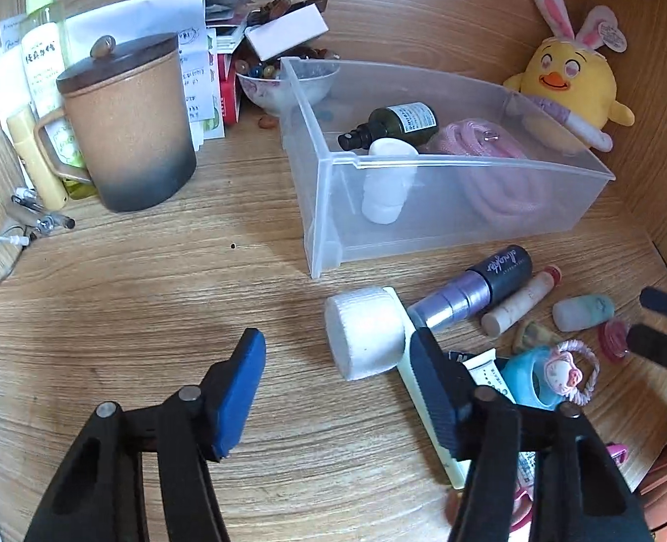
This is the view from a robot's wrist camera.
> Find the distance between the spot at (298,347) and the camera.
~14.4 centimeters
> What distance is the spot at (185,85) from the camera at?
~19.8 centimeters
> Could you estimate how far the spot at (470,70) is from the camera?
~33.6 centimeters
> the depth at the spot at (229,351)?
~13.9 centimeters
